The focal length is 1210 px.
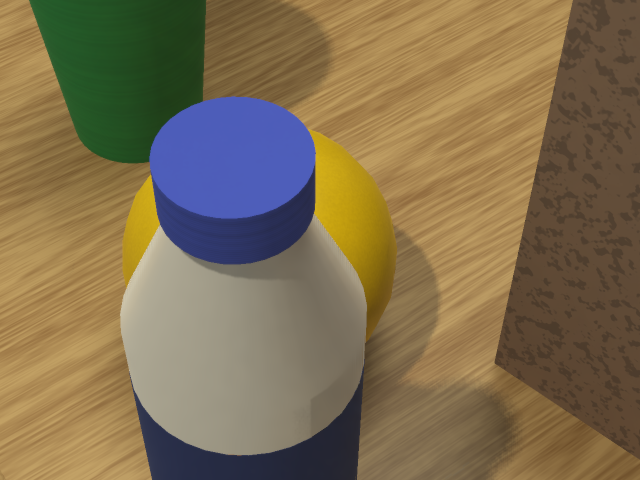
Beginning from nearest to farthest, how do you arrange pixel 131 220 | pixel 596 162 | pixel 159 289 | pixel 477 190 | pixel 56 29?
pixel 159 289
pixel 596 162
pixel 131 220
pixel 56 29
pixel 477 190

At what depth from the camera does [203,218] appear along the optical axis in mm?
210

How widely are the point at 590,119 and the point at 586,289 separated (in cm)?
5.8

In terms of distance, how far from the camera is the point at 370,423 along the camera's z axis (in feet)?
1.193

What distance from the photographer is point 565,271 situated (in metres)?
0.325

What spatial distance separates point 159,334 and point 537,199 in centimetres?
12.1

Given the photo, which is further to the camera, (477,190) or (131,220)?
(477,190)

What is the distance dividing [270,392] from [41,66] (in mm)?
261

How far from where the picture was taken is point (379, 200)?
0.345 m

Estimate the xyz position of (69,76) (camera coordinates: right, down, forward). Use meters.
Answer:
(-0.083, -0.054, 0.399)

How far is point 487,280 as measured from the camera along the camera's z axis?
398mm

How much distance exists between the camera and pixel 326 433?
0.258 meters

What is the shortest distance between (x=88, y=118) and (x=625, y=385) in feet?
0.653

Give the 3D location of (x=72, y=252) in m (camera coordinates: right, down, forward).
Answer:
(-0.083, 0.004, 0.404)

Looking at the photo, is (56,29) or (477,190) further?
(477,190)

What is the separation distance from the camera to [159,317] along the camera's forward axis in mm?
236

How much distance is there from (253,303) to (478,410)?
15.7 cm

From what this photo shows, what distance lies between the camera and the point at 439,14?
0.481 metres

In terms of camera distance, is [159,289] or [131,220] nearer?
[159,289]

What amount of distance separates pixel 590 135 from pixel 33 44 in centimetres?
25.7

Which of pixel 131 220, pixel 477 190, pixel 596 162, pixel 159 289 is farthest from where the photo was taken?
pixel 477 190

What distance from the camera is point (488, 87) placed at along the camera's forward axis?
1.493ft

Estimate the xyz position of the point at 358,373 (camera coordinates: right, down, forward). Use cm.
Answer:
(0.8, 2.9, 25.8)
